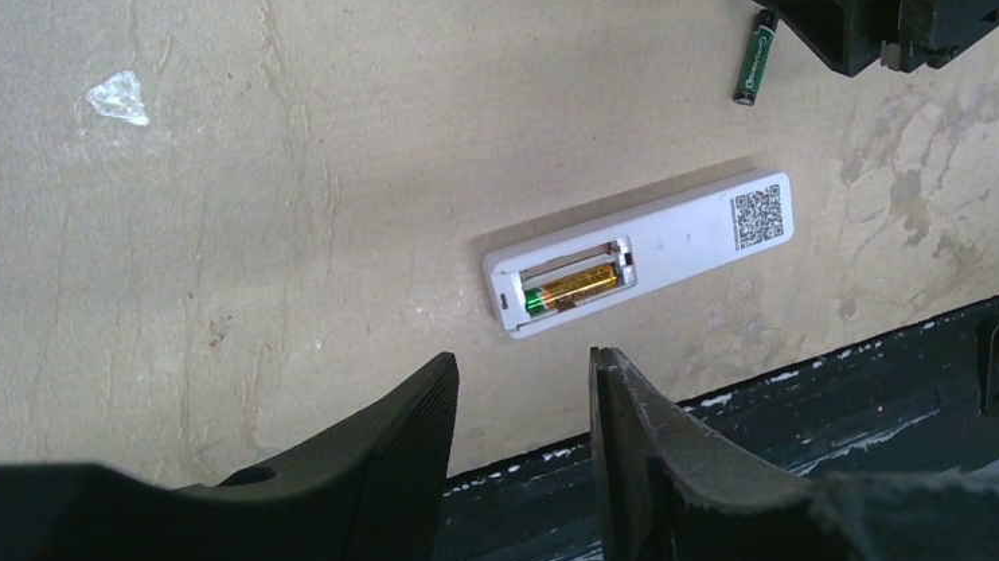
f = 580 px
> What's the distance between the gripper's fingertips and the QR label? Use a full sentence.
The separation between the fingertips and the QR label measures 16.3 centimeters.
